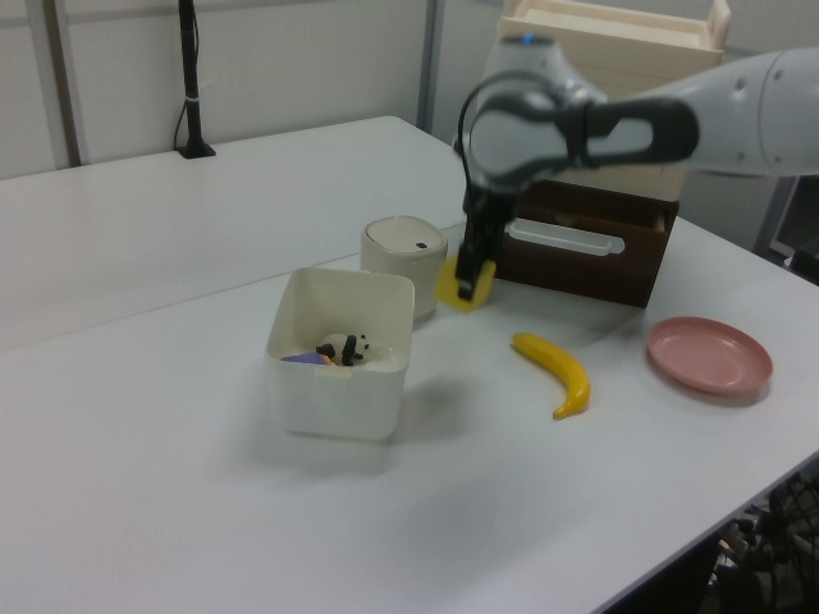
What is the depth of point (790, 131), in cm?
64.8
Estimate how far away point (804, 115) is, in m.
0.636
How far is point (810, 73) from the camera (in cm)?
63.7
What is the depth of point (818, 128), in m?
0.632
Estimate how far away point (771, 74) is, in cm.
66.2
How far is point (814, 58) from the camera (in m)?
0.645
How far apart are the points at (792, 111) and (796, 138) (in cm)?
2.2
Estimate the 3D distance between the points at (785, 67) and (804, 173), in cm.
9.2
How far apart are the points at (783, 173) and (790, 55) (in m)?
0.099
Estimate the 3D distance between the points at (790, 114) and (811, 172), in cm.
5.9
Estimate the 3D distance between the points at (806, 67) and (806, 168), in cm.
8.3
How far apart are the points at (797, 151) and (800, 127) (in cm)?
2.2
